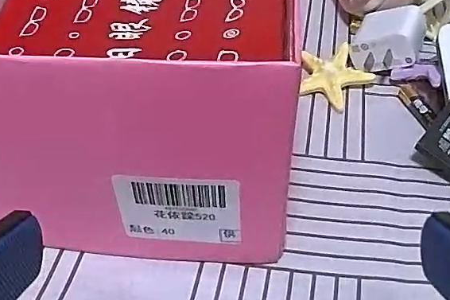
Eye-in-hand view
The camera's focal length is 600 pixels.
(1) Suppose the picture is shown in a mirror. Does the white charger plug then appear on the left?
Solution: yes
(2) Which vertical edge of the picture, left or right, is furthest from the pink box at column 60, row 137?
Solution: right
(3) If the photo were flipped horizontally, which side would the white charger plug be on, left or right?
Solution: left
